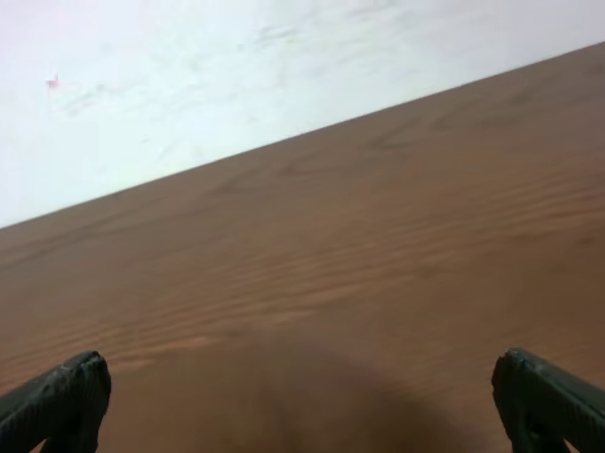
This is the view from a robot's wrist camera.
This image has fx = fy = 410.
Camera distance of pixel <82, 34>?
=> 50 cm.
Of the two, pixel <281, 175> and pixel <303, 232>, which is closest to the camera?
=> Pixel <303, 232>.
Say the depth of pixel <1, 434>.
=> 6 cm.
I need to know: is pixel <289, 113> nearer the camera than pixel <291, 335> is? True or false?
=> False.
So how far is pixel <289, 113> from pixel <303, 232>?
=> 25 cm.
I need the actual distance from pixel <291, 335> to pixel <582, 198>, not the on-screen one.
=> 29 cm.
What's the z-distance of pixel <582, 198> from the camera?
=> 36 cm.
